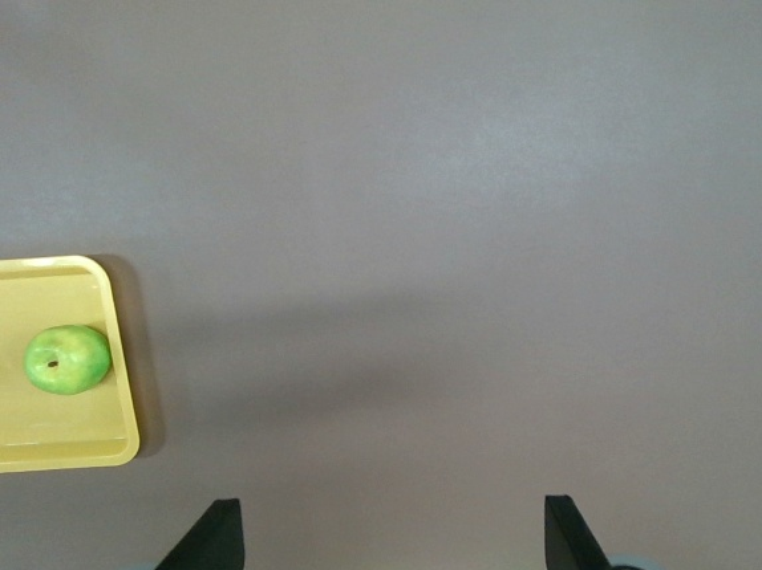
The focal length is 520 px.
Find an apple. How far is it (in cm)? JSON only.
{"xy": [67, 359], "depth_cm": 56.9}
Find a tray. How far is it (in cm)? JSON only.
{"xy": [53, 439], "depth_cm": 65.8}
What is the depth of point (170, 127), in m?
0.583
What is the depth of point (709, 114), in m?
0.570
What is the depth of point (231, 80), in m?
0.572
